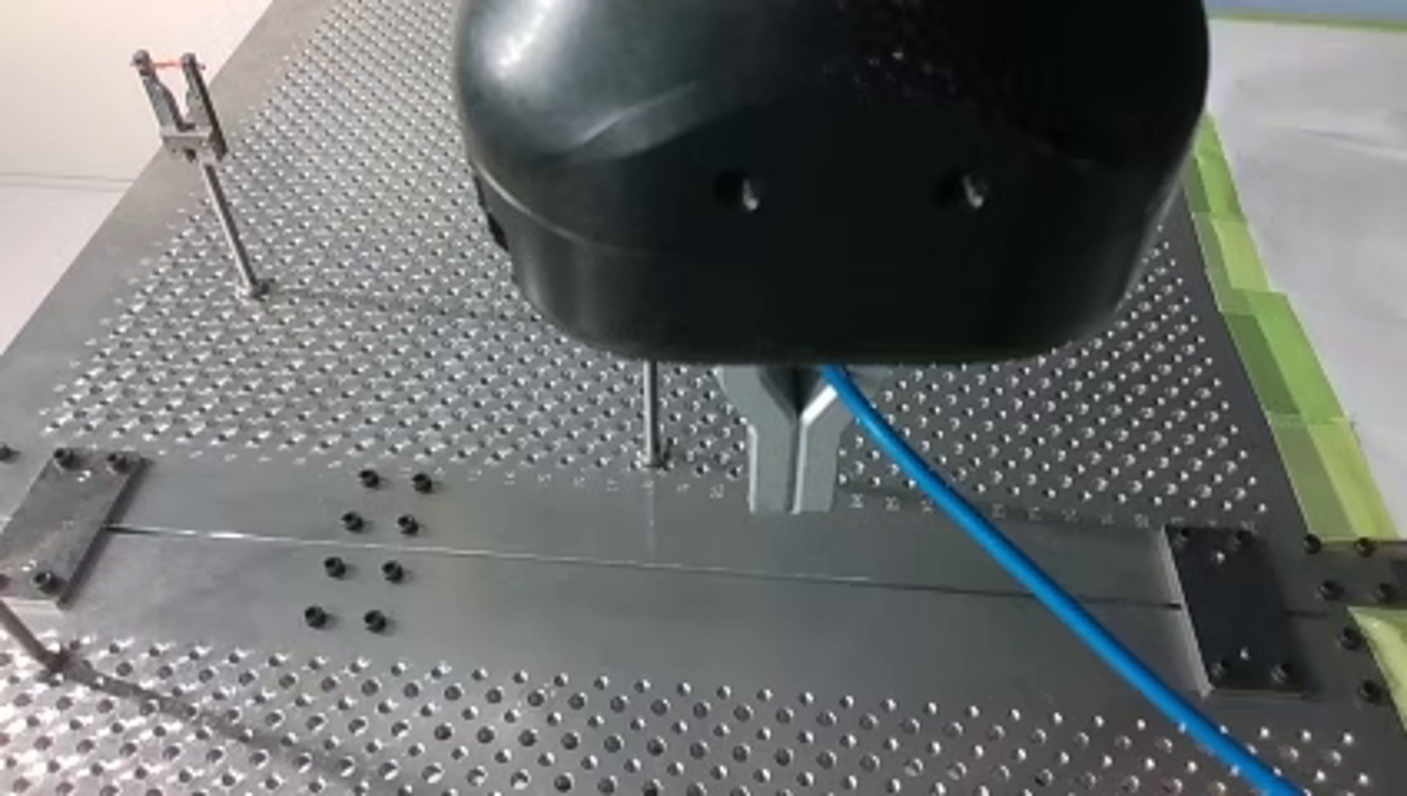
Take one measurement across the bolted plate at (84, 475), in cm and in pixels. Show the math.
Actual size ~ 9.1 cm
Edges: (17, 594), (97, 453)
Size in the image = sqrt((97 - 17)**2 + (594 - 453)**2) = 162 px
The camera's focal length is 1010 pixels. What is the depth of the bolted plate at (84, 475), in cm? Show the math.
Depth = focal length * actual size / size in the image = 1010 * 9.1 / 162 = 56.7 cm
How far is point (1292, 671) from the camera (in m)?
0.505
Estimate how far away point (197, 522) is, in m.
0.551
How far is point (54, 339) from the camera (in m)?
0.642
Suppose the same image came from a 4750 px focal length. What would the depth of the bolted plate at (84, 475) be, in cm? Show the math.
Depth = focal length * actual size / size in the image = 4750 * 9.1 / 162 = 266.8 cm
